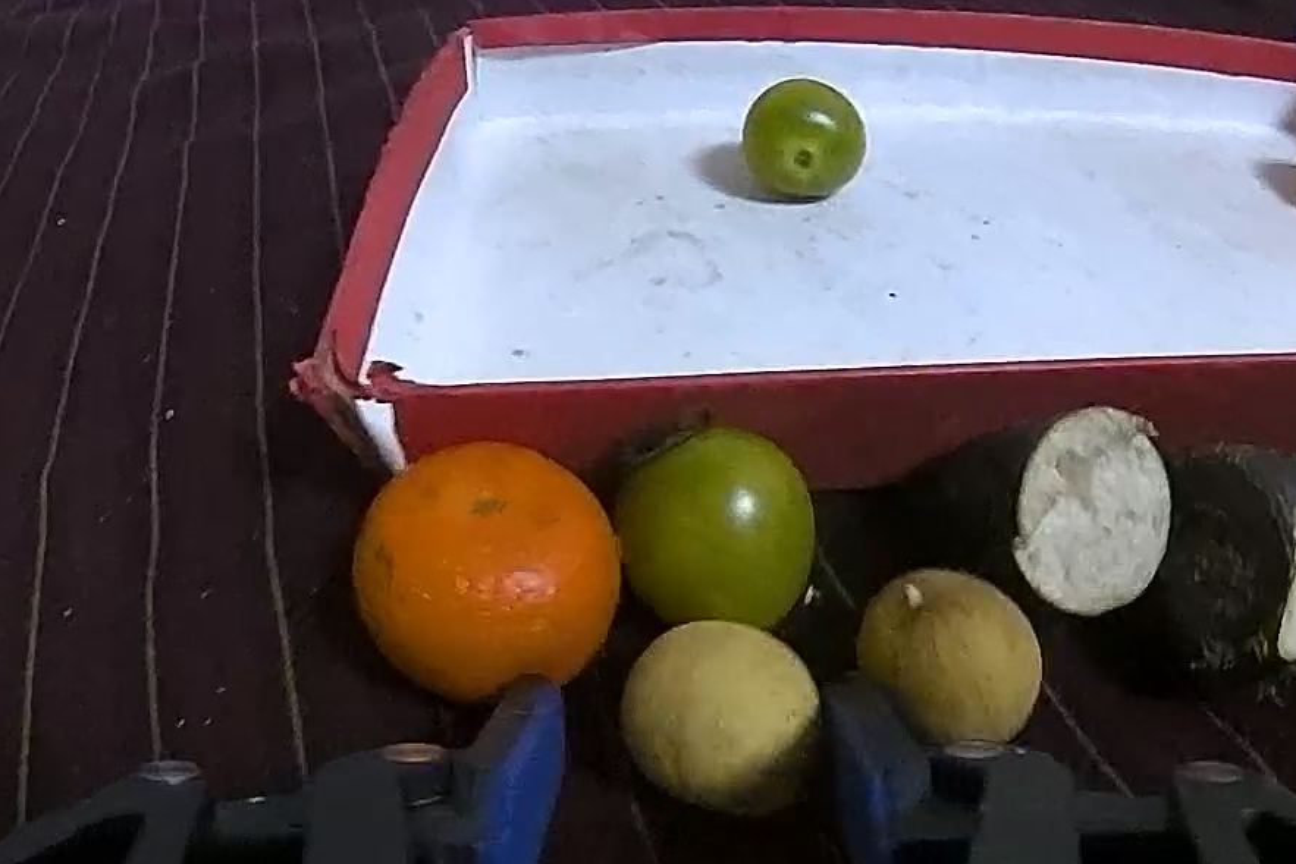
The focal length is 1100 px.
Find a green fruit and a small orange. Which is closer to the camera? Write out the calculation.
Green fruit: pixel (803, 132), depth ≈ 28.4 cm
Small orange: pixel (485, 562), depth ≈ 15.9 cm
Comparison: 15.9 < 28.4
Answer: small orange
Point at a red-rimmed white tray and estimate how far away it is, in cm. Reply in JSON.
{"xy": [1080, 211], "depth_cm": 29.7}
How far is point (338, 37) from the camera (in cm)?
41.7
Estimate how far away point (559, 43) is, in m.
0.324
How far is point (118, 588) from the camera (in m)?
0.187
